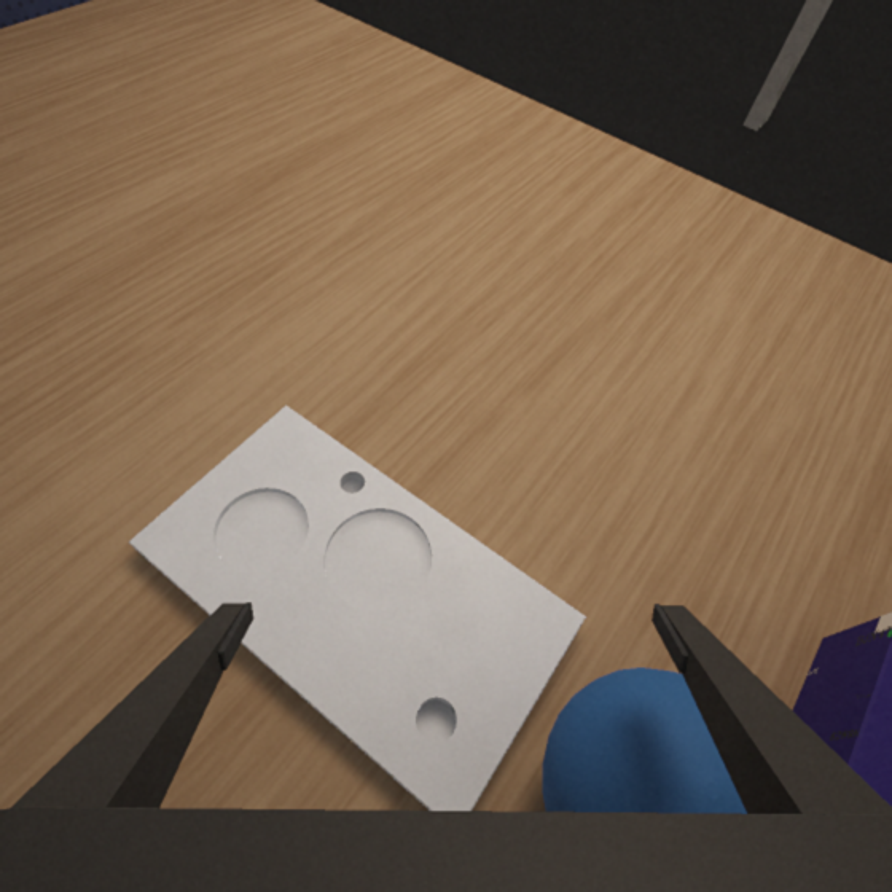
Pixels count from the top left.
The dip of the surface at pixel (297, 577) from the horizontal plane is 0 degrees.
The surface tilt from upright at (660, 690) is 42 degrees.
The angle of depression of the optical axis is 58 degrees.
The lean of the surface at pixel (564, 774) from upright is 22 degrees.
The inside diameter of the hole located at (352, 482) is 1 cm.
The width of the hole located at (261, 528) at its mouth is 4 cm.
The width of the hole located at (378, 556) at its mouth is 4 cm.
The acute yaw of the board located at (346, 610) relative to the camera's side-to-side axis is 36 degrees.
